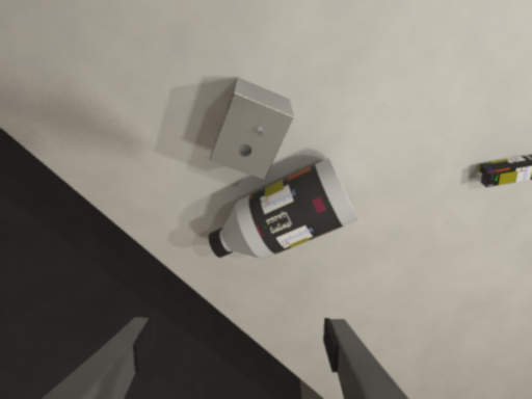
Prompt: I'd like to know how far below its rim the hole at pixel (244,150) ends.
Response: ~0.010 meters.

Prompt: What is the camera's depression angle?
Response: ~57 degrees.

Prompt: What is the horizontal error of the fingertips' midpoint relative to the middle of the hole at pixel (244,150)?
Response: ~0.010 meters.

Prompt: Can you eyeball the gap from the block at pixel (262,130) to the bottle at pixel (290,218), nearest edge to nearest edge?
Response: ~0.021 meters.

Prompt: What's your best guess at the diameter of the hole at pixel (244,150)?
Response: ~0.012 meters.

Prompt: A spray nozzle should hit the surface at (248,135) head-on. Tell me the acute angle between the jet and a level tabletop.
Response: ~90 degrees.

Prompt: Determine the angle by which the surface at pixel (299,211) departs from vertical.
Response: ~61 degrees.

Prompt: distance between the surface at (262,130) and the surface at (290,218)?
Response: ~0.089 meters.

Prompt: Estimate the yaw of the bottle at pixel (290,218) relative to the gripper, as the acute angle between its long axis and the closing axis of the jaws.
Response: ~29 degrees.

